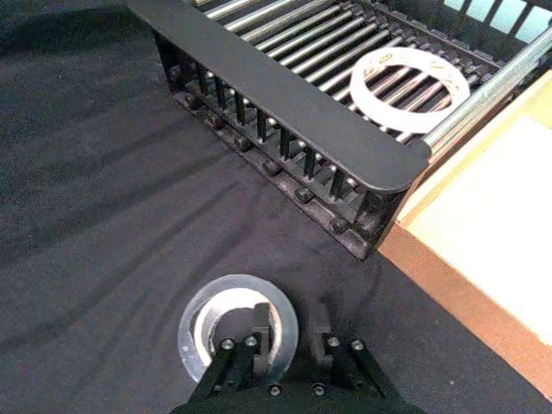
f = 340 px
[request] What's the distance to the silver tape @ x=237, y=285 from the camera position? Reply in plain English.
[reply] Relative to the camera, the silver tape @ x=237, y=285 sits at a depth of 192 millimetres.
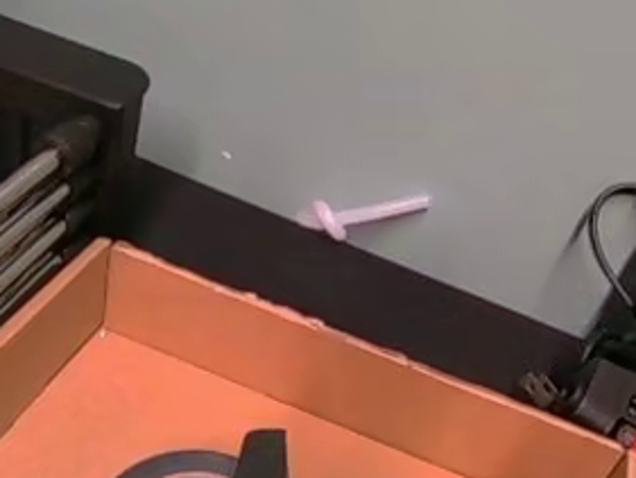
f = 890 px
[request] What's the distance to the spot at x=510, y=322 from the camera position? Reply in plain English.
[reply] Relative to the camera, the spot at x=510, y=322 sits at a depth of 396 millimetres.
